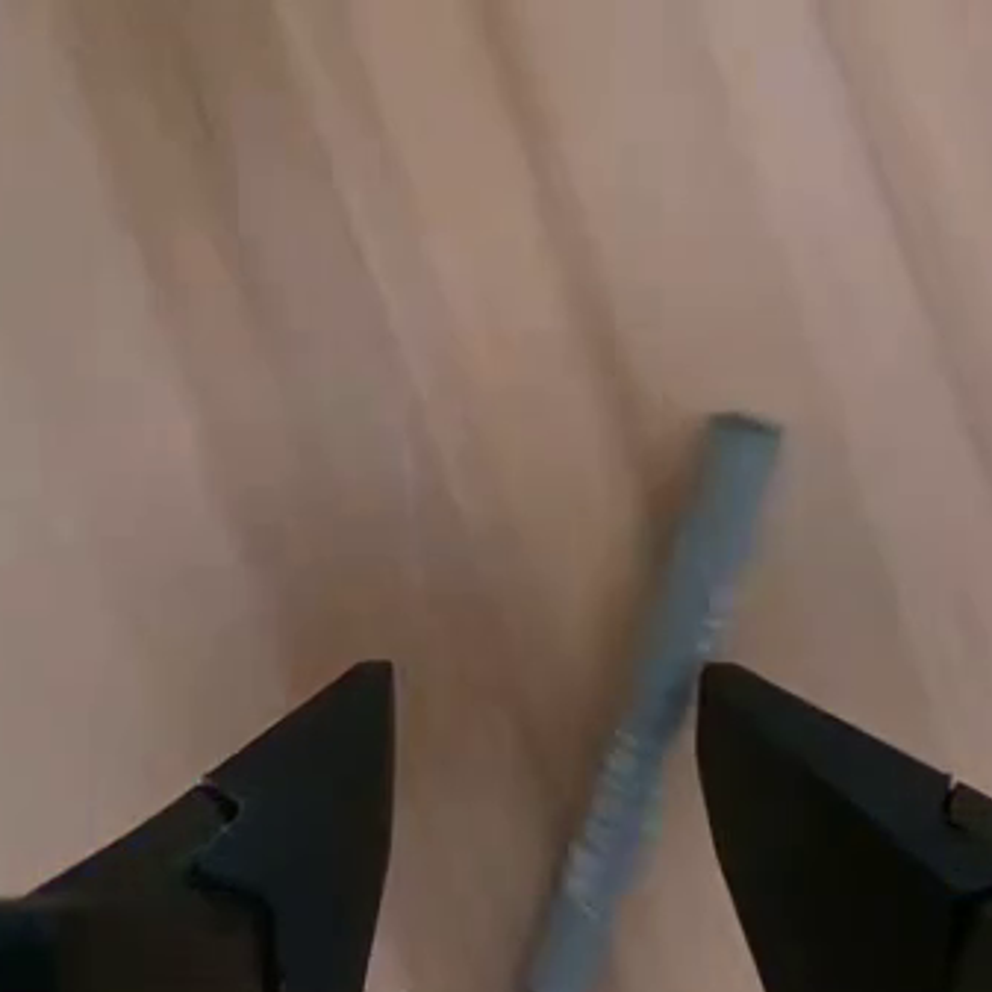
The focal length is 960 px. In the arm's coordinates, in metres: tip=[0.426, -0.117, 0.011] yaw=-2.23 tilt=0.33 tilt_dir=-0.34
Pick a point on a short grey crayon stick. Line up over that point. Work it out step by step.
Short grey crayon stick: pixel (657, 699)
Where the gripper would land: (555, 679)
Gap right in the picture ~ 0.013 m
Gap up in the picture ~ -0.002 m
Picture right, in the arm's axes = (cos(yaw), sin(yaw)) = (cos(-2.23), sin(-2.23)) = (-0.612, -0.790)
Picture up, in the arm's axes = (-sin(yaw), cos(yaw)) = (0.790, -0.612)
Move = gap right * picture right + gap up * picture up = 0.013 * (-0.612, -0.790) + (-0.002) * (0.790, -0.612) = (-0.010, -0.009) m
New position = tip + move = (0.426, -0.117) + (-0.010, -0.009) = (0.416, -0.126) m
Length of the move = sqrt((-0.010)**2 + (-0.009)**2) = 0.013 m
Lined up to begin with (within 0.02 m)? 0.013 < 0.02, so yes
